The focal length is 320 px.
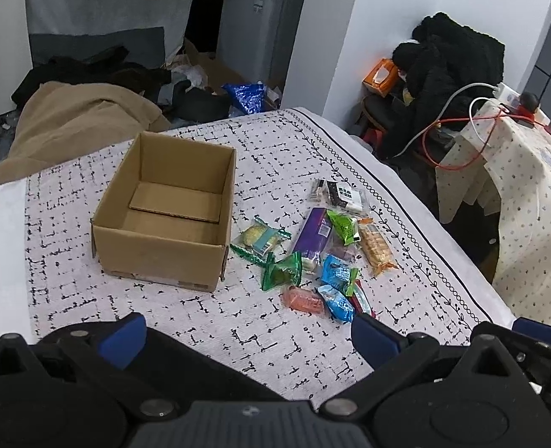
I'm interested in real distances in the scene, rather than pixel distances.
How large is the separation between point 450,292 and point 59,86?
1.278 meters

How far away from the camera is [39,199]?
429 millimetres

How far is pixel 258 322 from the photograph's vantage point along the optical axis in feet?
1.276

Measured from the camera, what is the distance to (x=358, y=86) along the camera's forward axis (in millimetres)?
1121

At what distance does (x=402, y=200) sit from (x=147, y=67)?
1.762 m

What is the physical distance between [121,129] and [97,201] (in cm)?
33.9

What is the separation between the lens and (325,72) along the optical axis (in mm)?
1036

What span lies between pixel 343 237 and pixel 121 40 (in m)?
1.860

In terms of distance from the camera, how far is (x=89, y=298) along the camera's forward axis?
343 mm

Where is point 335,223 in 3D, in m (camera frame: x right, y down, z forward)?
(0.092, -0.002, 0.479)

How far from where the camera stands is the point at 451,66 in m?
0.875

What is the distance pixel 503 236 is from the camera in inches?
17.91

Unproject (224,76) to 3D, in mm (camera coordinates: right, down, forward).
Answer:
(-281, -857, 1659)

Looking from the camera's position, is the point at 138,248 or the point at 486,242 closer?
the point at 138,248

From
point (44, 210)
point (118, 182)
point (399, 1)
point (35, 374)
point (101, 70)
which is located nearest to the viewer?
point (35, 374)

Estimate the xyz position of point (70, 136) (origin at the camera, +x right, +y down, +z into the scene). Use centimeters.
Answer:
(-47.2, -21.3, 60.1)

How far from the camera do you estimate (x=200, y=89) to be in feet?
5.284

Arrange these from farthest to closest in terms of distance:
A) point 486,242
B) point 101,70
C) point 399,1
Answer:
point 101,70, point 486,242, point 399,1

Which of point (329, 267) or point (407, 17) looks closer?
point (329, 267)

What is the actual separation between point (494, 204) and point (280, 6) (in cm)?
126.6

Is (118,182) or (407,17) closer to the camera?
(118,182)

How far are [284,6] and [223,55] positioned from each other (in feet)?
1.763

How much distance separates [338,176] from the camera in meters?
0.627
